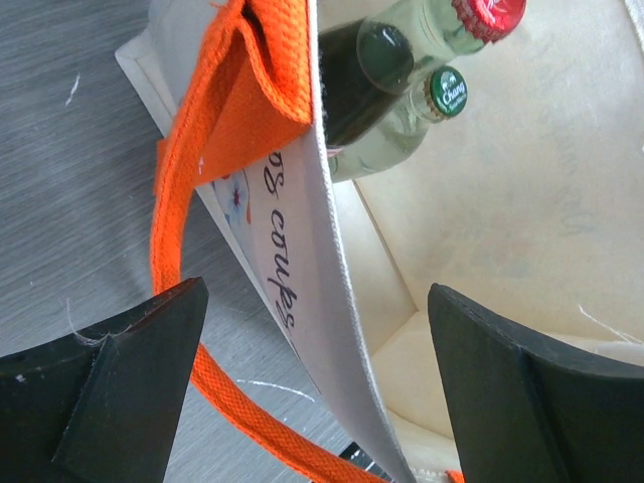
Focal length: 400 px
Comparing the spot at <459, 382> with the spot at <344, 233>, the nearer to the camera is the spot at <459, 382>.
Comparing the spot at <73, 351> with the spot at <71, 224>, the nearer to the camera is the spot at <73, 351>.
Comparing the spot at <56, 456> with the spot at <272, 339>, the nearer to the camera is the spot at <56, 456>.
